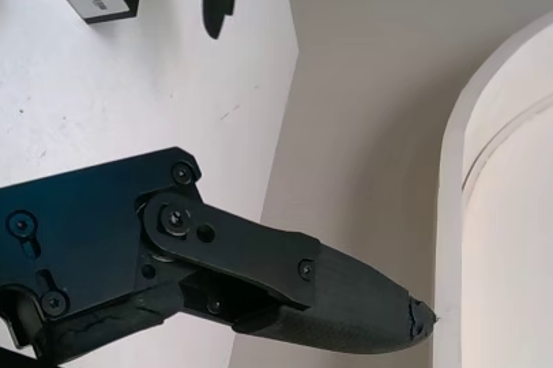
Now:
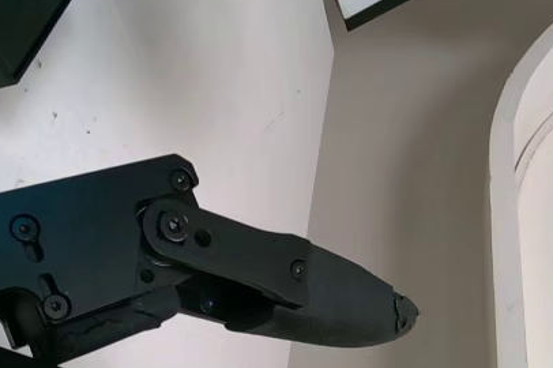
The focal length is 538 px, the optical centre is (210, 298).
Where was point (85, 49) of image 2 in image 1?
[22, 29]
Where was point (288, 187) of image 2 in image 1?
[242, 180]
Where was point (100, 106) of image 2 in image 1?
[36, 87]
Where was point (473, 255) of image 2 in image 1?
[418, 258]
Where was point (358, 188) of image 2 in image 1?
[315, 186]
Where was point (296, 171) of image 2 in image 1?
[252, 164]
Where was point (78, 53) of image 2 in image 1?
[14, 32]
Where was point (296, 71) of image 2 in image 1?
[257, 66]
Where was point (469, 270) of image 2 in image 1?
[413, 272]
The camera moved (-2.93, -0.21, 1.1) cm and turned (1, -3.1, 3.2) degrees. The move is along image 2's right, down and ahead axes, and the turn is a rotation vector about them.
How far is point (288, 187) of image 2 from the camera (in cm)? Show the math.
In image 1: (242, 180)
Lens distortion: small
Corrected for the turn = (242, 180) rotated by (-1, 3.1, -3.2) degrees = (265, 187)
Disparity in x = 265 - 288 = -23 px
Pixels from centre = 265 - 210 = 55 px
Depth = (focal length * move right - pixels from centre * move ahead) / disparity = (538 * (-2.93) - 55 * 1.1) / (-23) = (-1576.34 - 60.5) / (-23) = -1636.84 / (-23) = 71.2 cm
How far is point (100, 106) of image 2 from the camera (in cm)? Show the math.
In image 1: (36, 87)
Lens distortion: small
Corrected for the turn = (36, 87) rotated by (-1, 3.1, -3.2) degrees = (58, 110)
Disparity in x = 58 - 100 = -42 px
Pixels from centre = 58 - 210 = -152 px
Depth = (focal length * move right - pixels from centre * move ahead) / disparity = (538 * (-2.93) - (-152) * 1.1) / (-42) = (-1576.34 - (-167.2)) / (-42) = -1409.14 / (-42) = 33.6 cm
